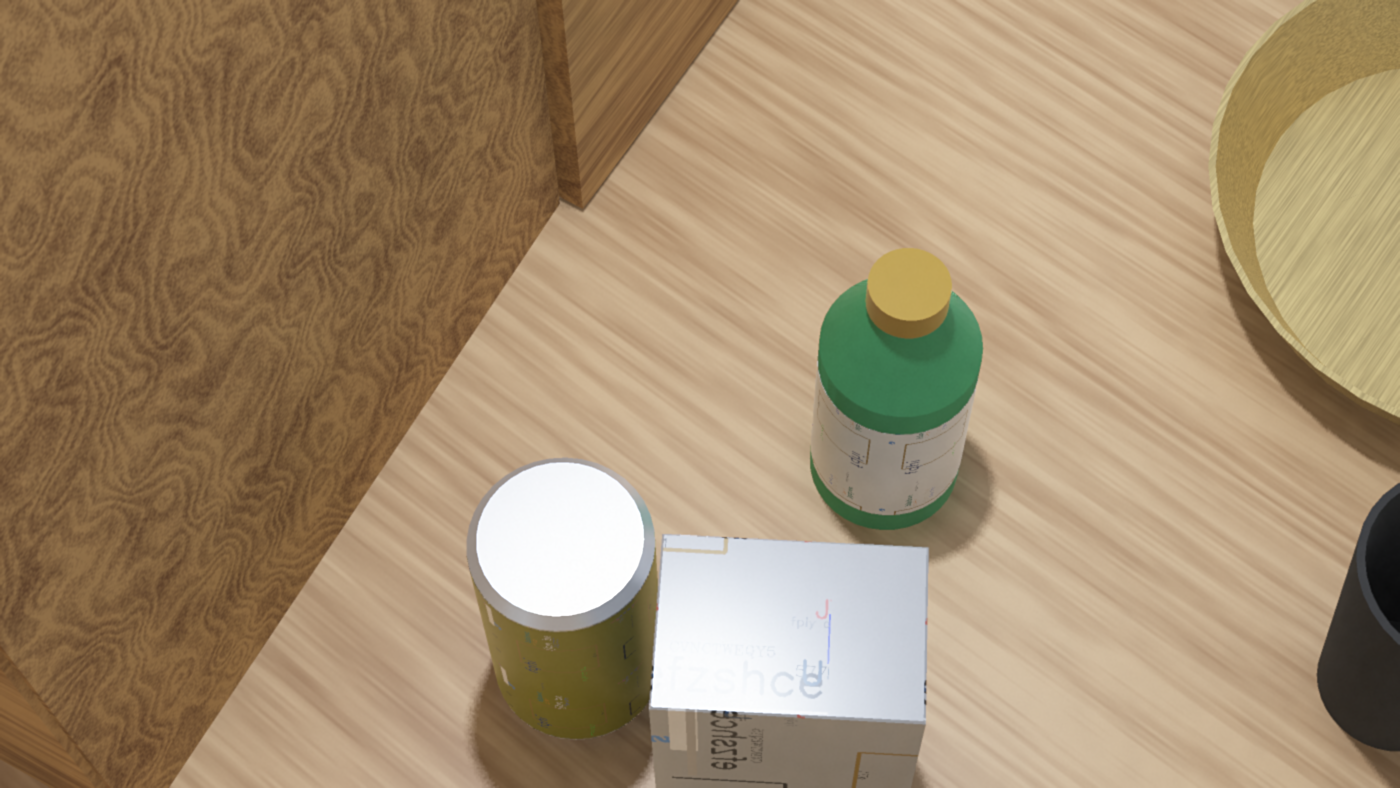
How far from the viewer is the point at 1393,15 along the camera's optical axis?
39.64 inches

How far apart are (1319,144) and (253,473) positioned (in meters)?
0.49

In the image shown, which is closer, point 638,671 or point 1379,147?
point 638,671

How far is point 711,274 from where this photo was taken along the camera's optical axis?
98.0 cm

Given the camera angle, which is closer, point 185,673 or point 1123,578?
point 185,673

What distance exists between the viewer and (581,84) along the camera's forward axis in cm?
92.0

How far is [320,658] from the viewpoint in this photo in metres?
0.90

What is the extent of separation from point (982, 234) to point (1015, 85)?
0.08 metres

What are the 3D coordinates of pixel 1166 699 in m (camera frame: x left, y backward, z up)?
(-0.183, -0.889, -0.120)

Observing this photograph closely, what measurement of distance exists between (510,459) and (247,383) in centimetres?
18.0

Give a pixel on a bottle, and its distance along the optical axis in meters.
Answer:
[894,393], 0.828 meters

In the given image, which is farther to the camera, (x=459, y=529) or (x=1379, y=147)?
(x=1379, y=147)

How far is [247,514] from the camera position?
2.721ft

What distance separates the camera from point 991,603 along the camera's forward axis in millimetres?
908

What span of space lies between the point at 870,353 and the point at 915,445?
0.05 metres

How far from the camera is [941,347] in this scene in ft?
2.70

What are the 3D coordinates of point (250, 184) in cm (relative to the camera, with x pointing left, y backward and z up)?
(14.2, -71.7, 6.6)

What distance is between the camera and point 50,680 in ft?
2.43
